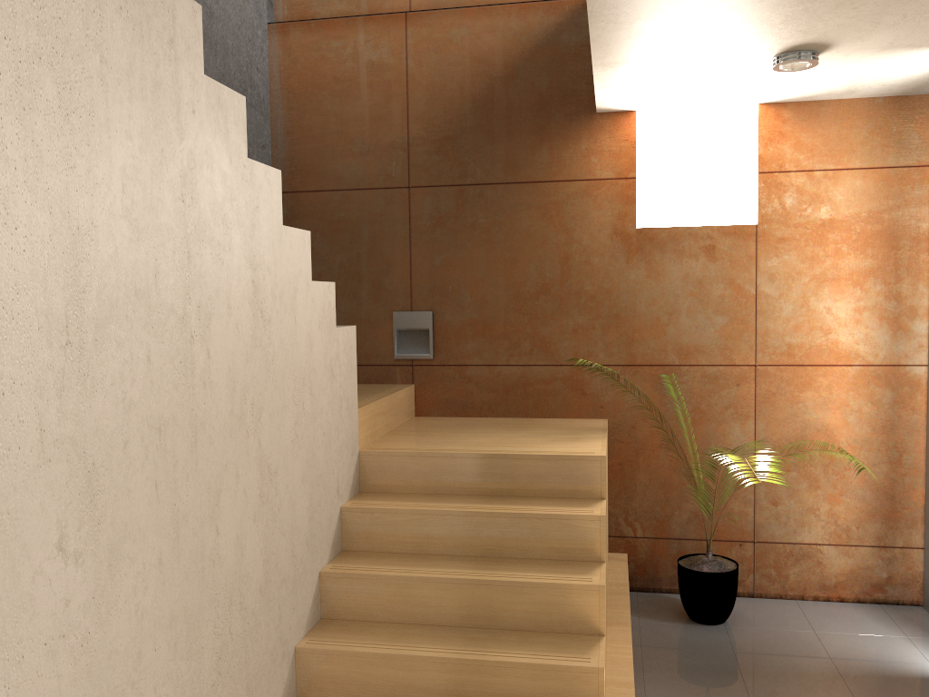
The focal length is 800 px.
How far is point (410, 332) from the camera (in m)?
4.405
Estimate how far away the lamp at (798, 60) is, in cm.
324.0
